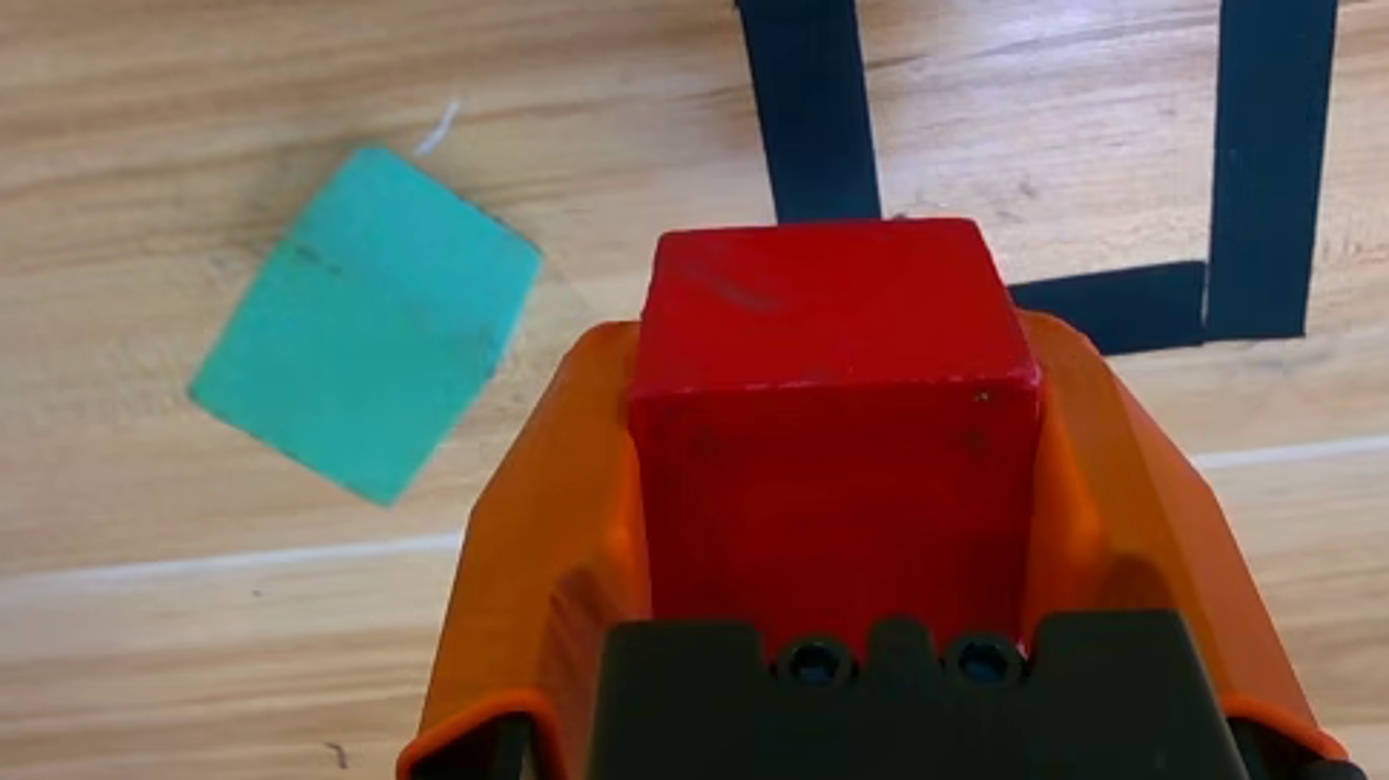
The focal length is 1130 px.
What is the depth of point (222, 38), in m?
0.202
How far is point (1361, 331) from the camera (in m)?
0.224
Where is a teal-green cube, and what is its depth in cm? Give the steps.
Position in the image: (368, 331)
Endpoints: (290, 454), (457, 200)
Apparent span = sqrt((457 - 290)^2 + (454 - 200)^2) = 304 px
True span ≈ 5.4 cm
Distance = focal length * true span / apparent span = 1130 * 5.4 / 304 = 20.1 cm
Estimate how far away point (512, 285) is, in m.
0.206
